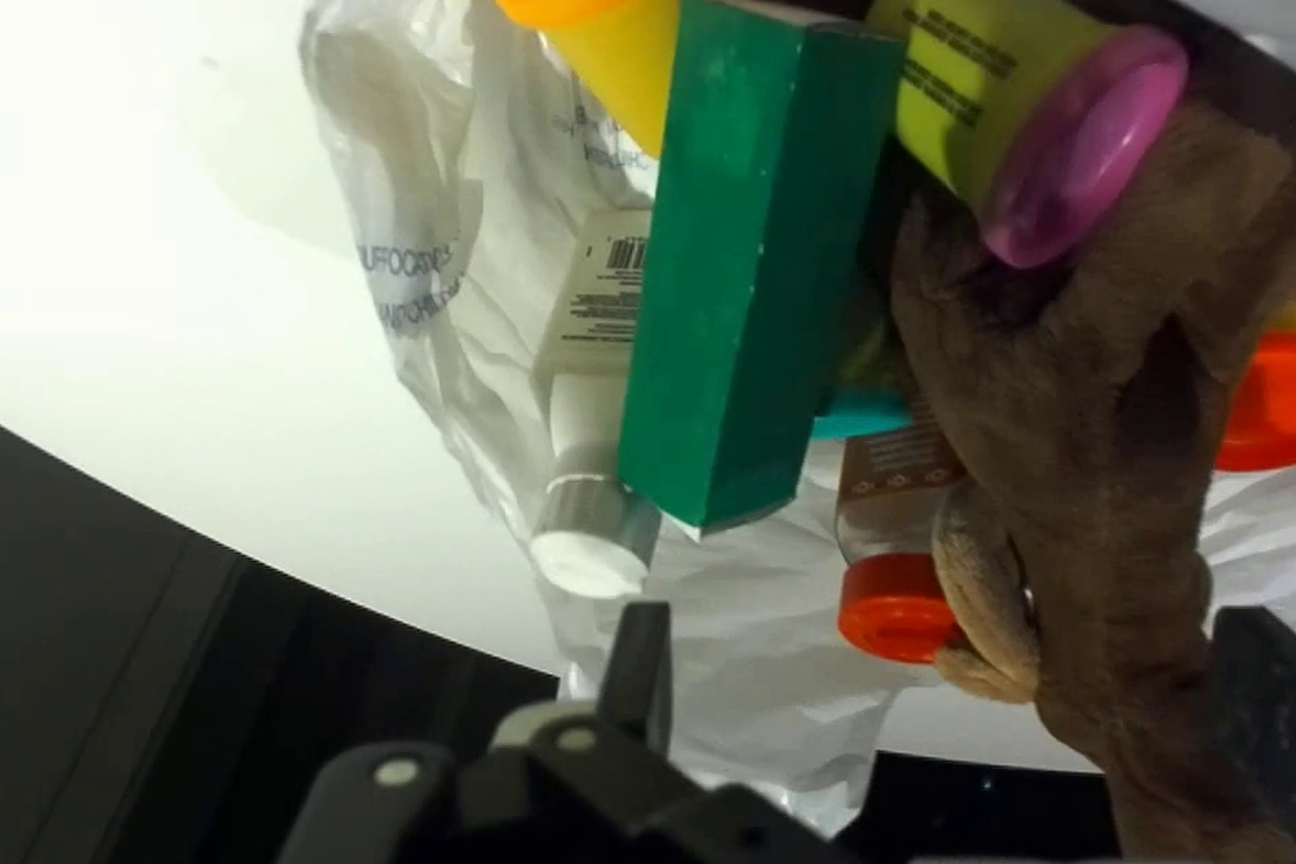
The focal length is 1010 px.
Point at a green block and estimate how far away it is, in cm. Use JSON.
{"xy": [787, 73], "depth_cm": 18.9}
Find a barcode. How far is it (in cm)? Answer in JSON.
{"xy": [616, 259], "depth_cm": 28.7}
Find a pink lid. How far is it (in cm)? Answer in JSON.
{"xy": [1087, 135], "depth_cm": 20.1}
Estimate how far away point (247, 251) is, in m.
0.362
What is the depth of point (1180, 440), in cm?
22.1
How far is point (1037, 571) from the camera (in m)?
0.244
